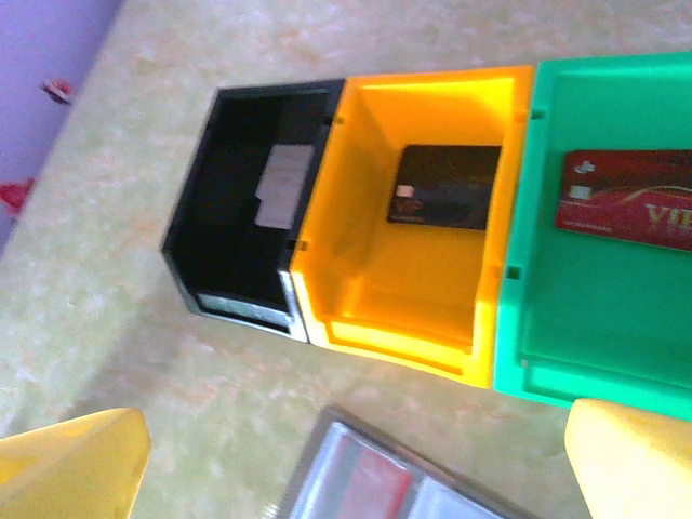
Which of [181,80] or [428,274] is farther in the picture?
[181,80]

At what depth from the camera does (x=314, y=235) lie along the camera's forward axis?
261 mm

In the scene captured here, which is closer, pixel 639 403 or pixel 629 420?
pixel 629 420

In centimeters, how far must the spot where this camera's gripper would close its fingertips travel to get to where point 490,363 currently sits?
15.6

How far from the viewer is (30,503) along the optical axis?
0.062 m

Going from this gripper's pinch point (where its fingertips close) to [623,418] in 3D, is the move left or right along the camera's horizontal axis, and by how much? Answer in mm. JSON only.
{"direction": "right", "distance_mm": 50}

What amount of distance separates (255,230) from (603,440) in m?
0.328

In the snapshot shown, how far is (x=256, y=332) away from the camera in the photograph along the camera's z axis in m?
0.352

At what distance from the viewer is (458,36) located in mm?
357

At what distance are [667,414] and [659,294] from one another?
0.245ft

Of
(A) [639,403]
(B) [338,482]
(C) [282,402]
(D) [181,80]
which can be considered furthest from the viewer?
(D) [181,80]

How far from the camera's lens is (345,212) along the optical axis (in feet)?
0.947

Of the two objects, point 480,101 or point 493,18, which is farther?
point 493,18

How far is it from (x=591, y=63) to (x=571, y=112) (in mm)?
32

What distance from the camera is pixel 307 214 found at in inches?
10.53

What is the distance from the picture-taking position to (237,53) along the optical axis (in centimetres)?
47.5

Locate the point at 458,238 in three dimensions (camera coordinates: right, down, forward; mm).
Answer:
(78, -15, 297)

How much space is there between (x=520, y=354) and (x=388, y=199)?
157 millimetres

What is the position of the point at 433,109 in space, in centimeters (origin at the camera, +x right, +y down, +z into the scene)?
(5.7, -10.1, 28.3)

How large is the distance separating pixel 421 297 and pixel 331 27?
300 millimetres

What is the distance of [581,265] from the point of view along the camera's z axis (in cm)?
26.1

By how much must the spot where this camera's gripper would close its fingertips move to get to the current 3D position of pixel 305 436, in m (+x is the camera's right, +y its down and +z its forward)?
(-0.034, 0.092, 0.214)

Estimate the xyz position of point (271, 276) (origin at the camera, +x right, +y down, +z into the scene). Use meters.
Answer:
(-0.065, 0.013, 0.356)

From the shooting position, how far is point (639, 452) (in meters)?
0.071

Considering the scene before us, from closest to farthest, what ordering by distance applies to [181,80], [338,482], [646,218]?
1. [646,218]
2. [338,482]
3. [181,80]

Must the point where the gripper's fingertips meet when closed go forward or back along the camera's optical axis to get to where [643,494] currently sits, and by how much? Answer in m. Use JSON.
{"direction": "back", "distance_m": 0.022}

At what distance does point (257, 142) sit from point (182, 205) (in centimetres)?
9.7
